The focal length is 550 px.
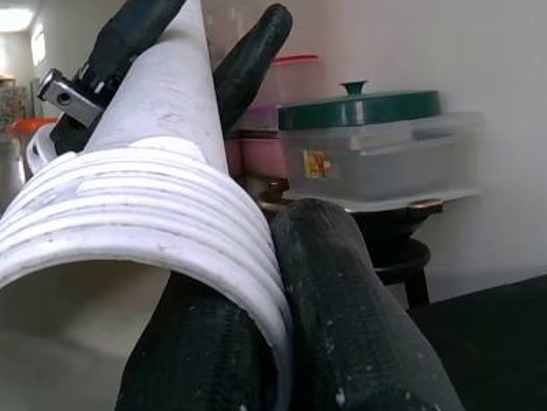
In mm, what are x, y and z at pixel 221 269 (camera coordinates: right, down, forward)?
(-6, 7, 65)

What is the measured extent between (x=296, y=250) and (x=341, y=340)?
0.057 ft

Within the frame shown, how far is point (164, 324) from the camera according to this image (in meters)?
0.061

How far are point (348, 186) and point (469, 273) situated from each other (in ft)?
0.838

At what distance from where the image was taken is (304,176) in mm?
970

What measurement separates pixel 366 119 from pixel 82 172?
0.810 metres

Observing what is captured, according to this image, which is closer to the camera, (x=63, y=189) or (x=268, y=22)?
(x=63, y=189)

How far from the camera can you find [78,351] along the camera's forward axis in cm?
9.5

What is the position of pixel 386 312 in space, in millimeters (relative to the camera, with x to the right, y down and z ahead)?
(13, 12, 65)

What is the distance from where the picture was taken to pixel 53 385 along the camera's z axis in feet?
0.290

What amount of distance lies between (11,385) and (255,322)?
0.138 ft

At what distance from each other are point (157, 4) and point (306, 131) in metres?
0.738

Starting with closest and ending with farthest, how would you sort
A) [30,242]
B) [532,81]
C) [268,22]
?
[30,242]
[268,22]
[532,81]

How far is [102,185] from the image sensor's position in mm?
71

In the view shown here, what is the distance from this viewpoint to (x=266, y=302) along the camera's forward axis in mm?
67

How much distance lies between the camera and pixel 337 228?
81 millimetres

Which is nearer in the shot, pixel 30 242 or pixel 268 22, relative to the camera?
pixel 30 242

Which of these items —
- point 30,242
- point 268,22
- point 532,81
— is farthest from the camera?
point 532,81

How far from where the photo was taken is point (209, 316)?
6.1 centimetres

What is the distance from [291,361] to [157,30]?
0.164m

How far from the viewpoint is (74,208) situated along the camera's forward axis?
0.219 feet

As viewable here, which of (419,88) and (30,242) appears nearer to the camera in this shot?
(30,242)

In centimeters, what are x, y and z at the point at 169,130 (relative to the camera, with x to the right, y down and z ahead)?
(-2.1, -1.5, 11.0)
